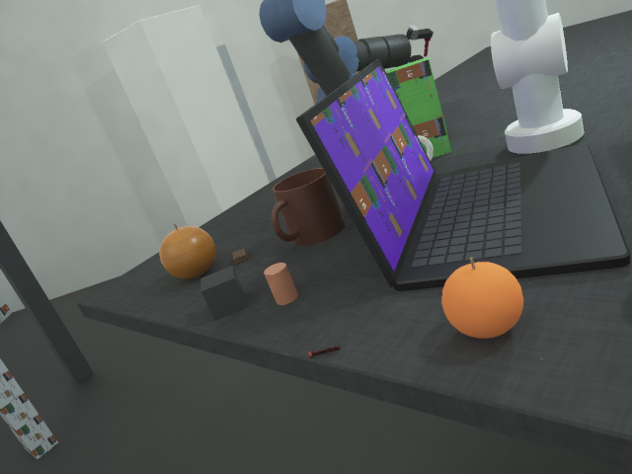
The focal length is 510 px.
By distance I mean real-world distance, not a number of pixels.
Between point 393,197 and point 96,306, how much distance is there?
1.650 ft

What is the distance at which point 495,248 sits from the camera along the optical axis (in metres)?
0.52

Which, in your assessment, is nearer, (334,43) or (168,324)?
(168,324)

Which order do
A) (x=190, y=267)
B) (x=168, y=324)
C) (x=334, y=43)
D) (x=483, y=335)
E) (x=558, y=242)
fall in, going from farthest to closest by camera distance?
(x=334, y=43), (x=190, y=267), (x=168, y=324), (x=558, y=242), (x=483, y=335)

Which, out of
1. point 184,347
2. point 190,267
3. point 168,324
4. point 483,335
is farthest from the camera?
point 184,347

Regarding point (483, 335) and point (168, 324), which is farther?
point (168, 324)

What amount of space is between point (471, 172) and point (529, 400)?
45.2 cm

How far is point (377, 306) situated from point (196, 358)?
212.3 centimetres

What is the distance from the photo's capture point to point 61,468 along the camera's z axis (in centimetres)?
204.0

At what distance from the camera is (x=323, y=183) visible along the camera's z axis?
708 millimetres

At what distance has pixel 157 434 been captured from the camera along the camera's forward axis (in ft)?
6.68

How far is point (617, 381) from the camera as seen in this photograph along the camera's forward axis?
335 millimetres

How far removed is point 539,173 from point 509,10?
232mm

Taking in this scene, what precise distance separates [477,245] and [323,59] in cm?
45.9

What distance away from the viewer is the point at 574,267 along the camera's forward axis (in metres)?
0.46

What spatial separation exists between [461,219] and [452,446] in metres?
1.13

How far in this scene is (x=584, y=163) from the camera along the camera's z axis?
2.092 feet

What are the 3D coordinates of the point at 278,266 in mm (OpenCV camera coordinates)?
(-43, 34, 589)

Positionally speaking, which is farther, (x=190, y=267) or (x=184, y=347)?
(x=184, y=347)

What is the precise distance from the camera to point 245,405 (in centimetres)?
201.2

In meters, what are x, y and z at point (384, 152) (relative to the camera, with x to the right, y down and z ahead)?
(0.084, -0.104, 0.625)

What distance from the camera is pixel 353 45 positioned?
0.98m

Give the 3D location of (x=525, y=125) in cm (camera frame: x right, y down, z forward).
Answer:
(31.6, -16.7, 76.5)
